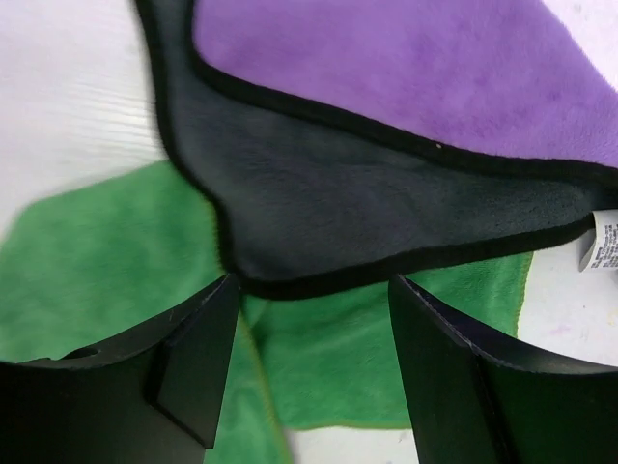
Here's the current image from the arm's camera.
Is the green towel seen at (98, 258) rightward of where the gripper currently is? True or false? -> false
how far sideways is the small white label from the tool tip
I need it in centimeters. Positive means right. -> 16.8
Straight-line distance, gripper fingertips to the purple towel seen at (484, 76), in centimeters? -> 13.1
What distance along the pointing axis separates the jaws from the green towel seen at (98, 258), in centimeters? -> 4.0
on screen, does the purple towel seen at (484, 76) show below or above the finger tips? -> above
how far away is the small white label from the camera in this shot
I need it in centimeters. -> 21.9
